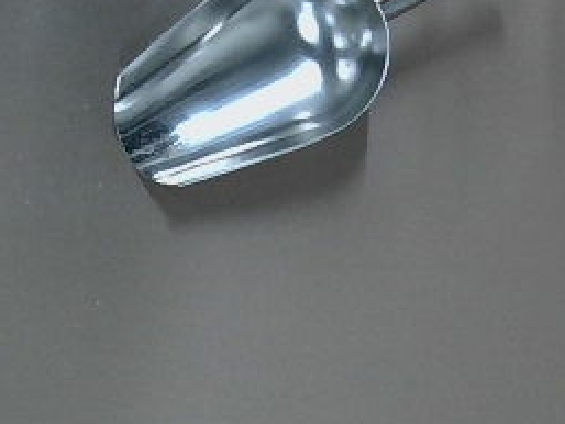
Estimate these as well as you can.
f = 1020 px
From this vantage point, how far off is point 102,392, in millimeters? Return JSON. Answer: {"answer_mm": 515}
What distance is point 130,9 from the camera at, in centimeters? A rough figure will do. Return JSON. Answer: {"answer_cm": 56}
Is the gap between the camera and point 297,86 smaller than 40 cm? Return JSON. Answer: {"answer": false}
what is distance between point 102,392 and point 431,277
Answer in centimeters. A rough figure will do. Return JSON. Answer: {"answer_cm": 19}
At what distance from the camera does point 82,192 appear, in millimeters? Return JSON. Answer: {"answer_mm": 536}
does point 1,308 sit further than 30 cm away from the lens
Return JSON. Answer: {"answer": true}
